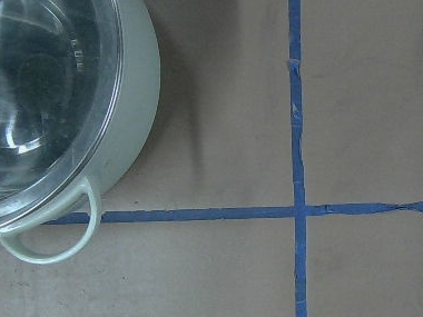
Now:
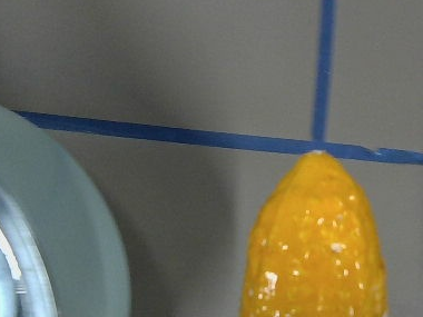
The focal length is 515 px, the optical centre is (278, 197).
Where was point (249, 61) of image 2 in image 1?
out of view
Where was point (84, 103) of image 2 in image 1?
out of view
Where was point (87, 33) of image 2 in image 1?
out of view
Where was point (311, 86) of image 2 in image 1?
out of view
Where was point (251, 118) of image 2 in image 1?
out of view
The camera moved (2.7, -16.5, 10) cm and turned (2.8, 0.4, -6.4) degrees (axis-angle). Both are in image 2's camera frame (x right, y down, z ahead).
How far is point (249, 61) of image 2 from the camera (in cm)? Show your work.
Same point in image 1: out of view, so can't triangulate
Estimated depth ≈ 34.8 cm
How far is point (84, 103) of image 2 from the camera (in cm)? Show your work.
Same point in image 1: out of view, so can't triangulate
Estimated depth ≈ 34.6 cm
